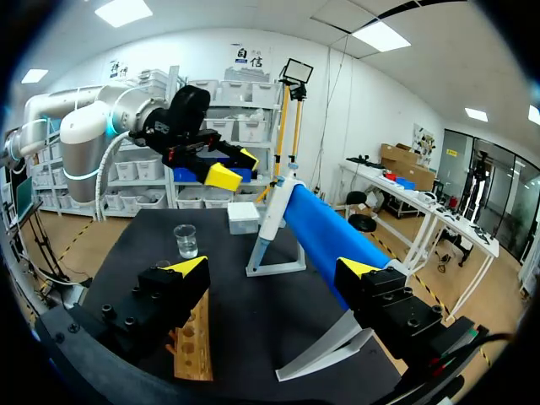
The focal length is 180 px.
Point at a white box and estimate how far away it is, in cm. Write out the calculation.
Location: (242, 214)
Edges: (229, 218), (258, 218)
Span in pixels = 258 - 229 = 29 px
Physical span ≈ 10.0 cm
Distance = focal length · physical span / span in pixels = 180 · 10.0 / 29 = 62.1 cm
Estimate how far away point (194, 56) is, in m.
1.631
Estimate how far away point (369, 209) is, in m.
2.075
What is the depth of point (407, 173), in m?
2.346
